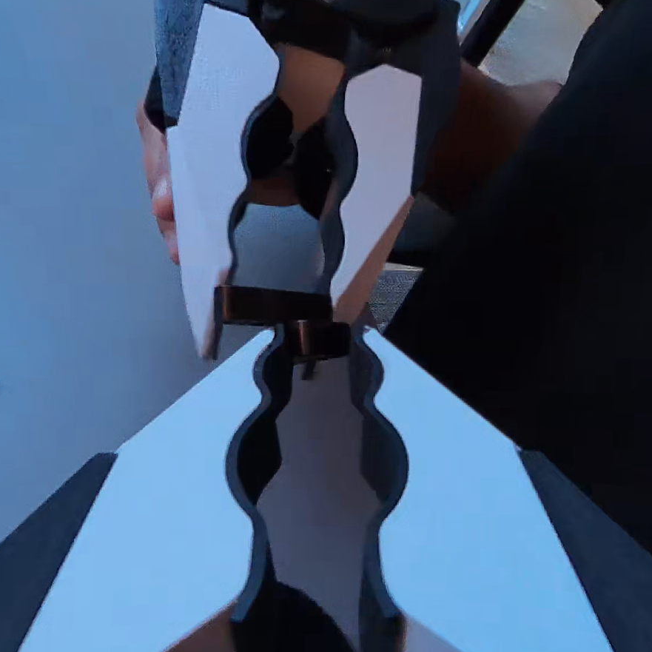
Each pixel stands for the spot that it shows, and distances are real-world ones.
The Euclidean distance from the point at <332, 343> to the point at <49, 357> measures 6.3 inches.
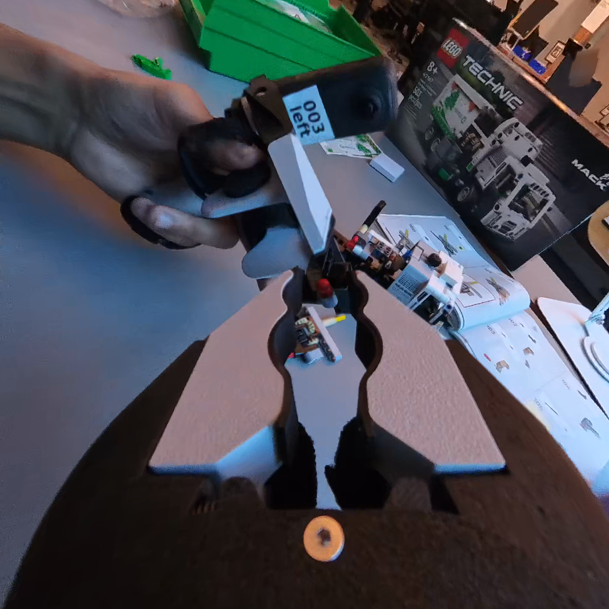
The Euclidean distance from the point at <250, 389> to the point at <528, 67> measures 223.2 inches.
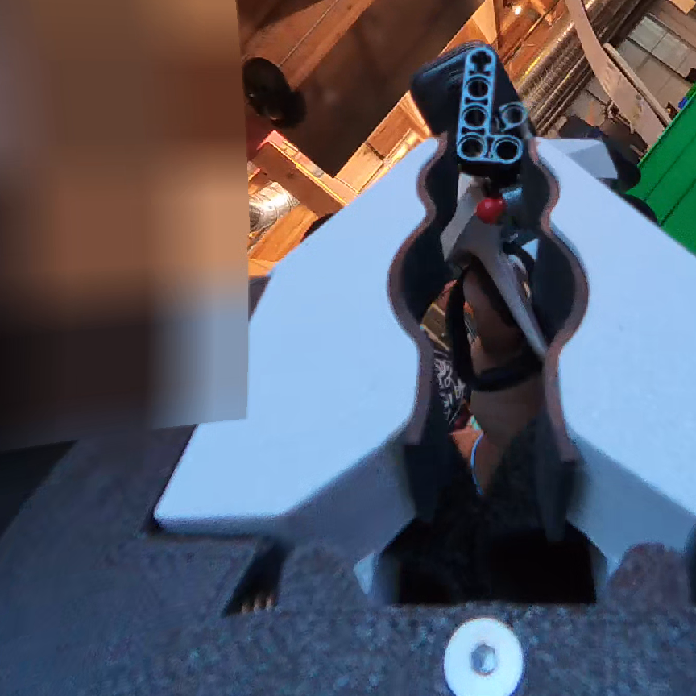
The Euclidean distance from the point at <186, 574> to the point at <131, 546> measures 0.3 inches.
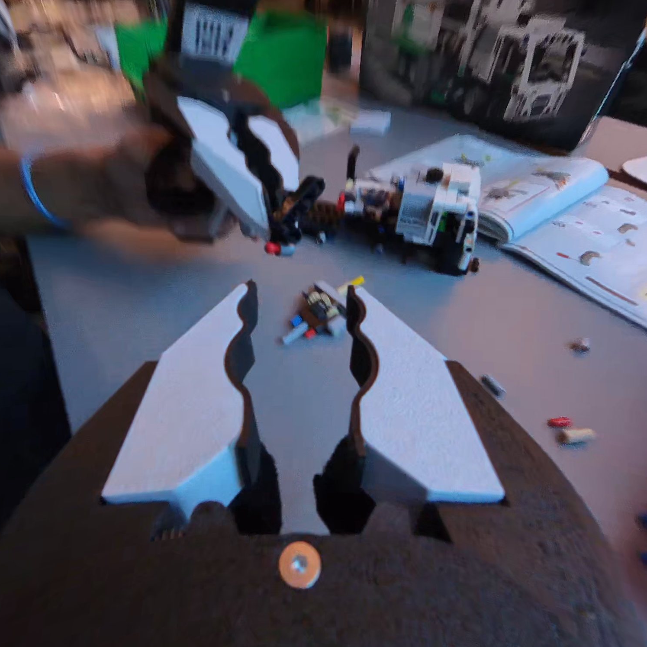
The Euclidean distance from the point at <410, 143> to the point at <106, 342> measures 17.7 inches.
